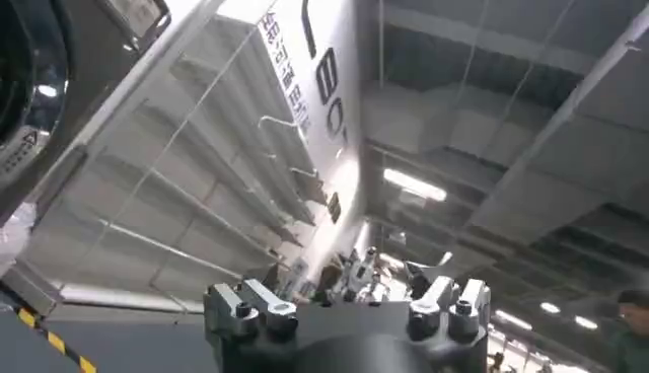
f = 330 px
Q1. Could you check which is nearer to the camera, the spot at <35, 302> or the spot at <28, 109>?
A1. Pretty sure it's the spot at <28, 109>.

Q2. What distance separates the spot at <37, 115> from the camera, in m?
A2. The camera is 0.632 metres from the spot at <37, 115>.

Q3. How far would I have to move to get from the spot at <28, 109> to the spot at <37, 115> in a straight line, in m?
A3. 0.014 metres

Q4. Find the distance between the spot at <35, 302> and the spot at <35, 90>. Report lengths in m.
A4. Straight line: 1.227 metres.

